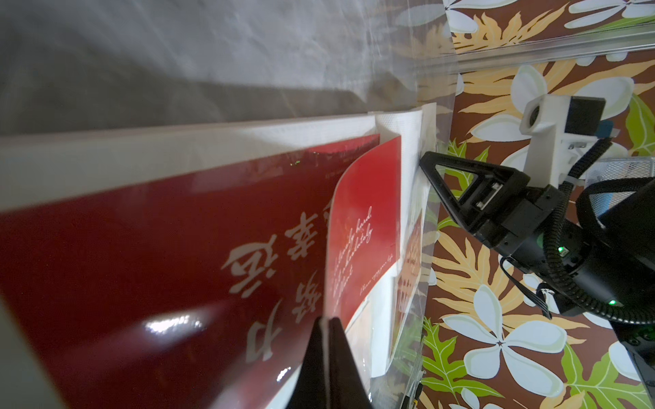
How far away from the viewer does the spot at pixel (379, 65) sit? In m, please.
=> 0.162
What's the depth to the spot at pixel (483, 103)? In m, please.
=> 0.564
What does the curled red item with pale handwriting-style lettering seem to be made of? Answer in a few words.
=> Paper or thin card
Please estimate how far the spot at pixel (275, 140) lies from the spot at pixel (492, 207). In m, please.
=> 0.222
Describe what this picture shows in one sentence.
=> A gripper reaches toward glossy red sheets with pale writing on them, while a black robot arm stands over a brown floral-patterned surface on the right.
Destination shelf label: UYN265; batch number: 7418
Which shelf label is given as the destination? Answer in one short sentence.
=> The destination shelf label is UYN265.
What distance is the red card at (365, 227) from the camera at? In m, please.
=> 0.139
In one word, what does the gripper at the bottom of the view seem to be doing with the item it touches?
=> Flipping
